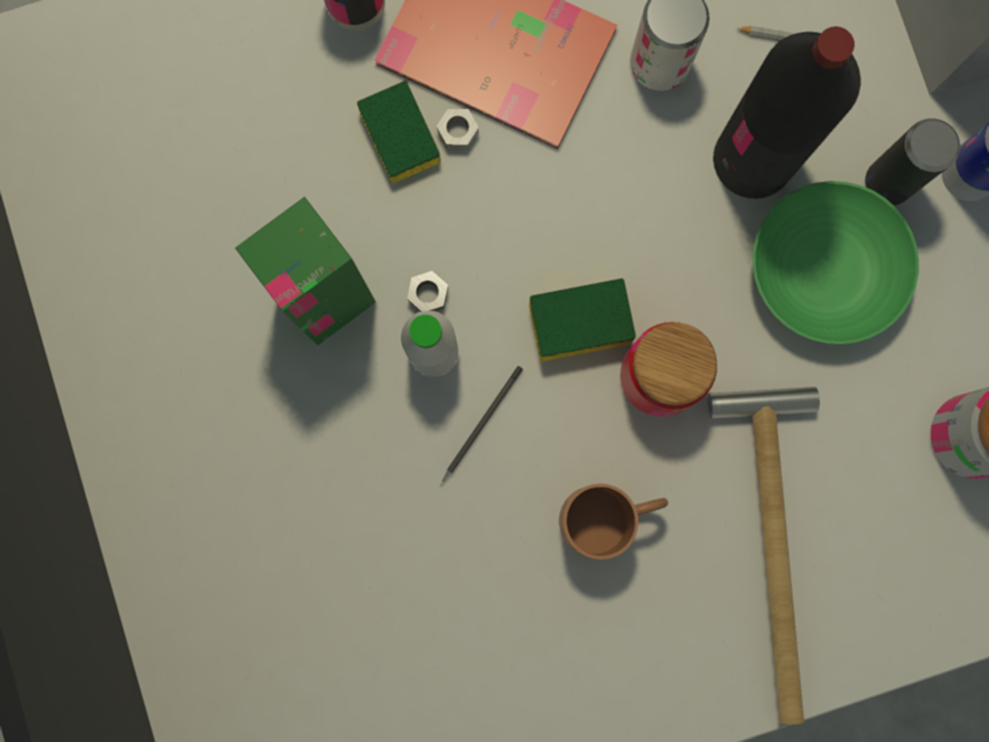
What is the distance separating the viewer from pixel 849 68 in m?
1.002

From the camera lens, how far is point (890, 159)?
118.5 cm

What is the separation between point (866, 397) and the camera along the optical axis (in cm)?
124.1

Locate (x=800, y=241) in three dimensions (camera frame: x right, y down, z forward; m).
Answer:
(0.324, -0.138, 1.258)

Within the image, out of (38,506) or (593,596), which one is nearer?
(38,506)

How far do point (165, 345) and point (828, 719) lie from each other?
1.210 m

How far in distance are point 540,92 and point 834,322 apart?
0.395 m

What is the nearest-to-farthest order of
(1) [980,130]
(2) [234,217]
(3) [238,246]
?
(3) [238,246]
(1) [980,130]
(2) [234,217]

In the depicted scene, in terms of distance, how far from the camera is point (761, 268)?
1.233 metres

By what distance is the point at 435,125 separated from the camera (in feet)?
4.194

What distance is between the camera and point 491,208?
4.157 ft

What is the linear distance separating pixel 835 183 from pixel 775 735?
998 millimetres

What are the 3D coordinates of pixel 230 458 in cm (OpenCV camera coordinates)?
(-27.5, 9.1, 123.5)

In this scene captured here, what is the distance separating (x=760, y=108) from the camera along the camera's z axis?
106.3 centimetres

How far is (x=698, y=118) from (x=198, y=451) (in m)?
0.638

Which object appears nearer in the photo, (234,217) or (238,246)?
(238,246)

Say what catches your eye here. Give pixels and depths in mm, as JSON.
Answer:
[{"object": "jar", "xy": [668, 369], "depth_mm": 1136}, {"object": "bottle", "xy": [787, 111], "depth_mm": 1031}]

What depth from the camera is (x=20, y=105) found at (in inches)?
50.46
